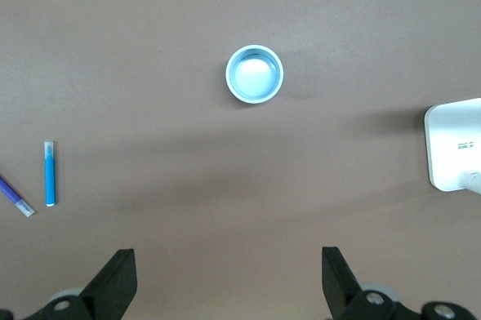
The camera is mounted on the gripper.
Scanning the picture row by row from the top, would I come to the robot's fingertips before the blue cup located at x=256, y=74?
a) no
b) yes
a
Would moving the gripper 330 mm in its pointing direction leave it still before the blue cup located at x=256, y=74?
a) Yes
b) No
a
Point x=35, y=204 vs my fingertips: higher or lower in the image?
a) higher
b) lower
a
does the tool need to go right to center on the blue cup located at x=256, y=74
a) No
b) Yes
b
